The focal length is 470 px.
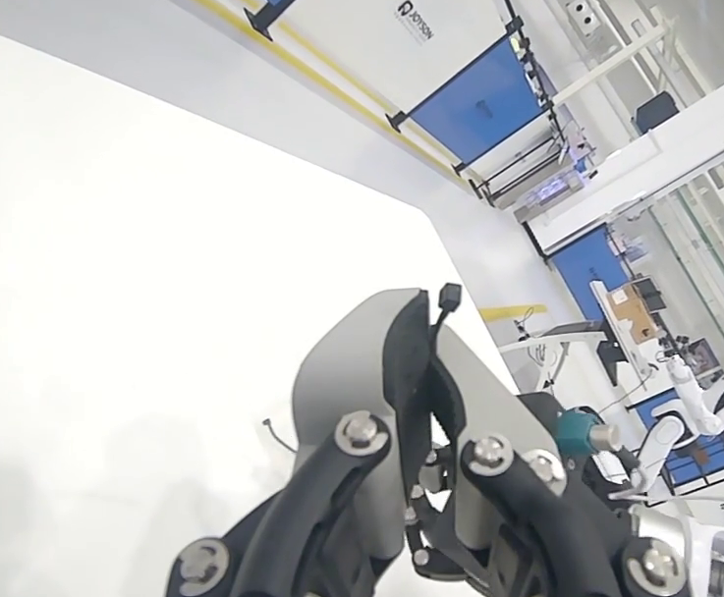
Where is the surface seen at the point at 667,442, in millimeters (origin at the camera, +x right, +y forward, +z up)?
(1738, 2423, -821)

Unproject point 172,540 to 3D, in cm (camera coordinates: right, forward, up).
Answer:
(-9.8, 24.5, -12.5)

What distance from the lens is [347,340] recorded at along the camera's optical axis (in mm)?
110

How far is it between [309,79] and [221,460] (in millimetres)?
2845

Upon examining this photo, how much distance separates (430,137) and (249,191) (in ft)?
12.916

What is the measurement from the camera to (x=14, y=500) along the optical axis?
204 millimetres

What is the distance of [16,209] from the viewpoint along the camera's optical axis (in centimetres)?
27.4

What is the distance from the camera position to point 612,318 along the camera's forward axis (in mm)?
2163

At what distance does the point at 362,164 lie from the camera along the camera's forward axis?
2.843m

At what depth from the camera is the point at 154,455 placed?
10.38 inches

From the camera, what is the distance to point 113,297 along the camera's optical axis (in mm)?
296

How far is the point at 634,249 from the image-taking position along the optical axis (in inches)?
215.30

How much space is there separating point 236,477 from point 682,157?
17.282 feet

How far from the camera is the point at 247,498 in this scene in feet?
0.965

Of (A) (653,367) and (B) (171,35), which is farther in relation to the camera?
(A) (653,367)

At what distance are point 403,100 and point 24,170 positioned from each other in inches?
135.26

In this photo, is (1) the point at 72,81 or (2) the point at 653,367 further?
(2) the point at 653,367

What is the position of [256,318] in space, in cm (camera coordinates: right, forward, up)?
(-8.3, 39.1, -1.6)

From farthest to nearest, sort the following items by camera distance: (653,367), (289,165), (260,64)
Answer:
(260,64)
(653,367)
(289,165)

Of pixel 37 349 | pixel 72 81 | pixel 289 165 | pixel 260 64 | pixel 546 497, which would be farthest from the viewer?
pixel 260 64

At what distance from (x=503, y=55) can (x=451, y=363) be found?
12.335ft

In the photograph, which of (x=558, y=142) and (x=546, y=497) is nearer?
(x=546, y=497)

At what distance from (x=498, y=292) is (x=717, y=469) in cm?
319.6
